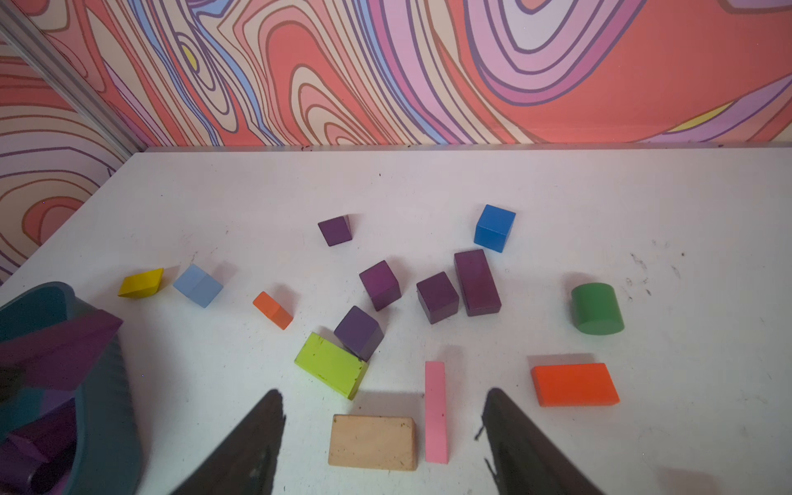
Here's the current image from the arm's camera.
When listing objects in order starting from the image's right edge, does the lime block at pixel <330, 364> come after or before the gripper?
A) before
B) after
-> B
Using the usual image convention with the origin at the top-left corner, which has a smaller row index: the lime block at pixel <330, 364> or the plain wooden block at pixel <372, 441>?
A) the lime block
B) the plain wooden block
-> A
